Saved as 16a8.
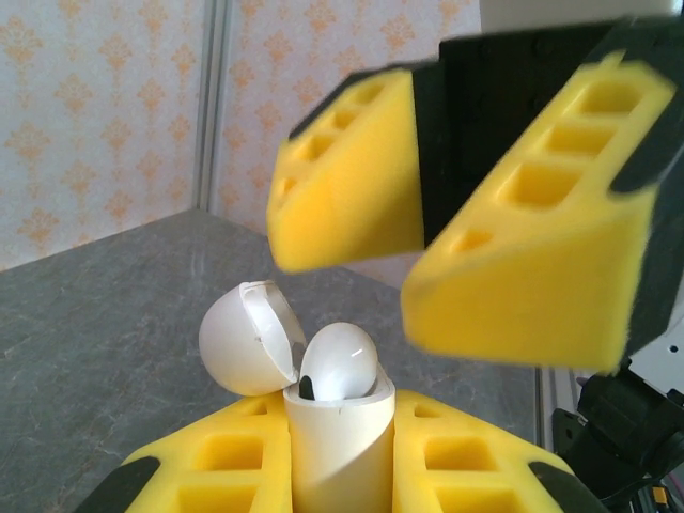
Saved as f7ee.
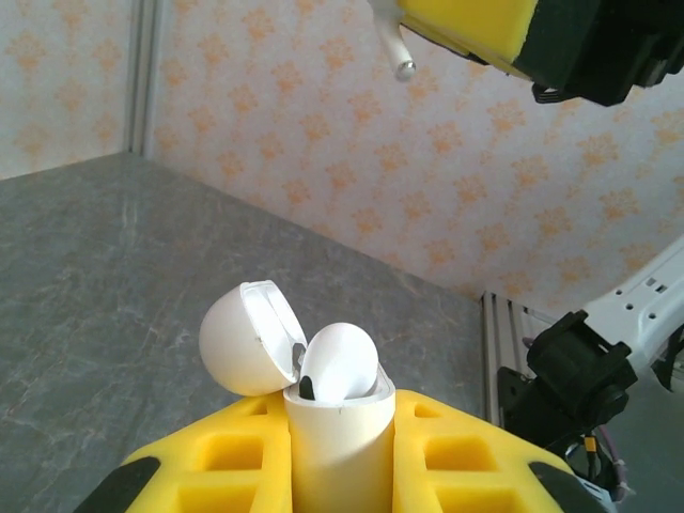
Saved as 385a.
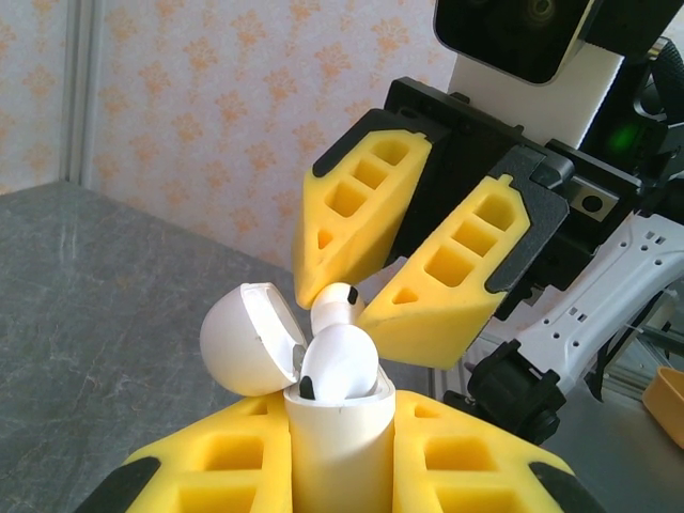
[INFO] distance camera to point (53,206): 66 centimetres
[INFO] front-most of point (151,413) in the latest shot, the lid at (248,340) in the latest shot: the lid at (248,340) in the latest shot
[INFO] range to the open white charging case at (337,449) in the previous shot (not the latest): 7 centimetres
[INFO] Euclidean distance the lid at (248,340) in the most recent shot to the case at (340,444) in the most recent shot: 2 centimetres
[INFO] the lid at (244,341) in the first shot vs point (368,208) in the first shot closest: the lid at (244,341) in the first shot
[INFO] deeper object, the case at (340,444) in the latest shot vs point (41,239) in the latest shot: point (41,239) in the latest shot
